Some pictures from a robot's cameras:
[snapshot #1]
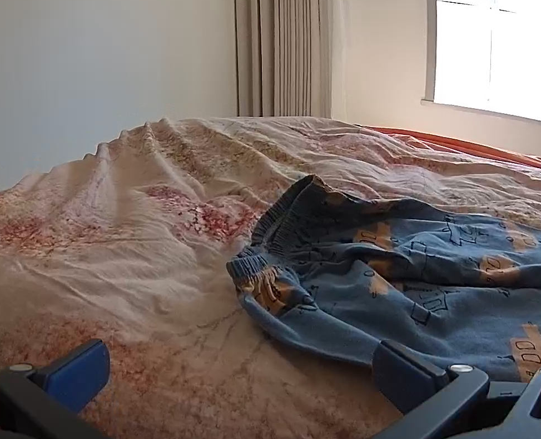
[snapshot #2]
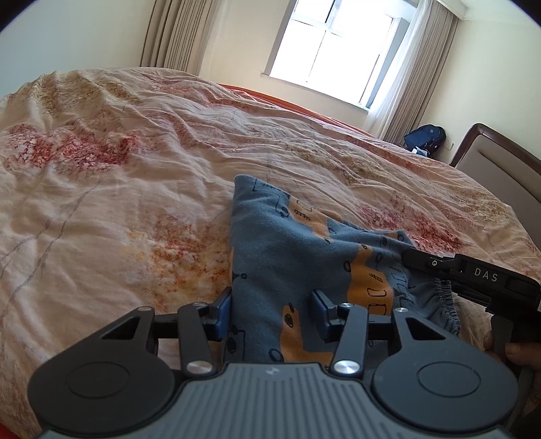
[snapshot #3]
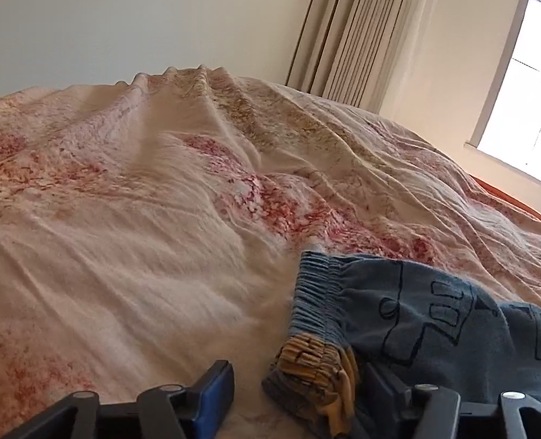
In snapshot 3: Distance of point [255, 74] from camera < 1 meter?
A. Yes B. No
B
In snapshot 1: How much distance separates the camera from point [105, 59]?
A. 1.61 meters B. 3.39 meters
A
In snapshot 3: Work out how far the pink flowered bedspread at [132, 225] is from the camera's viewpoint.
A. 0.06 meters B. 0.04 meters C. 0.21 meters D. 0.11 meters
C
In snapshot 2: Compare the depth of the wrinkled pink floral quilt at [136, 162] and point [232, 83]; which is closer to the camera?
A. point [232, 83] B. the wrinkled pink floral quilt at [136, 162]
B
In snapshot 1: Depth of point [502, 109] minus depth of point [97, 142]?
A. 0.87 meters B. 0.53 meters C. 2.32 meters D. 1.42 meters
A
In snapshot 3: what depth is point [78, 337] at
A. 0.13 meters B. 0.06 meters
A
